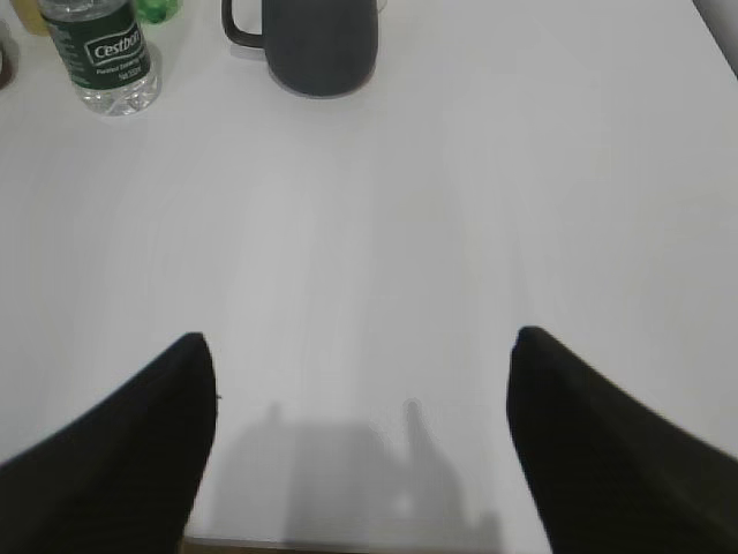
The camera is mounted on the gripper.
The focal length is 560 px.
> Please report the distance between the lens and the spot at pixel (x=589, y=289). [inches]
About 13.2 inches from the camera.
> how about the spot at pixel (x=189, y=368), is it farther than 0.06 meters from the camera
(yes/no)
Yes.
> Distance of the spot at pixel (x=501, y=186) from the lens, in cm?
It's 38.0 centimeters away.
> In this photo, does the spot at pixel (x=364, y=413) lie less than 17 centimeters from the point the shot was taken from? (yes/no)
No.
